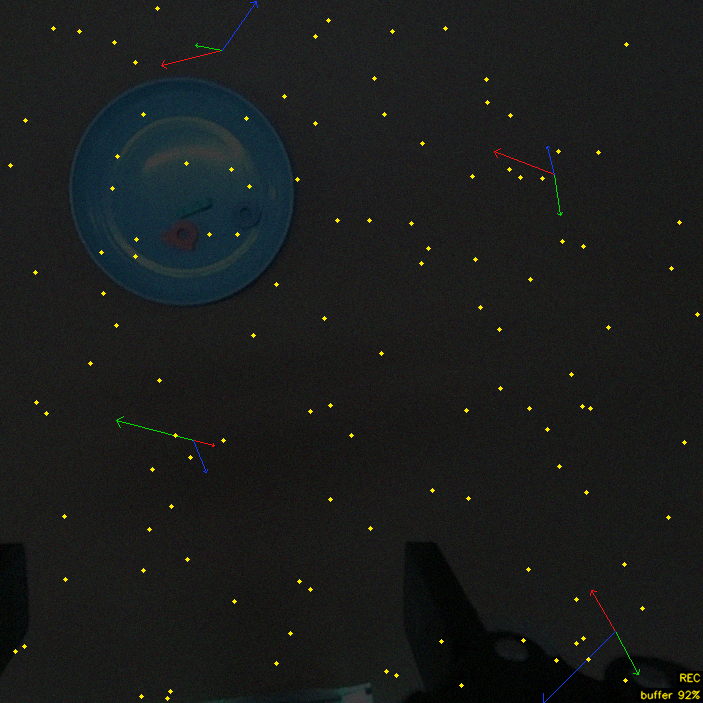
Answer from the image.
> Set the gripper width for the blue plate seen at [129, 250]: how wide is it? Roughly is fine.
about 202 millimetres
